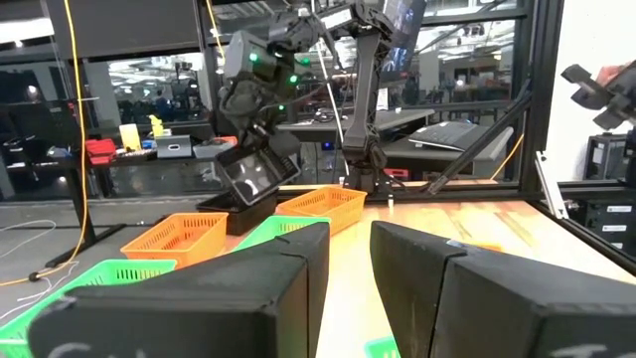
Out of the point at column 162, row 41 and the point at column 136, row 267, the one further from the camera is the point at column 162, row 41.
The distance from the camera to the point at column 109, row 217 is 10 feet.
The camera sees the point at column 52, row 81 at a depth of 9 feet.
By my estimate, the point at column 109, row 17 is 9 feet from the camera.
The range from the camera to the point at column 74, row 250 is 7 feet.
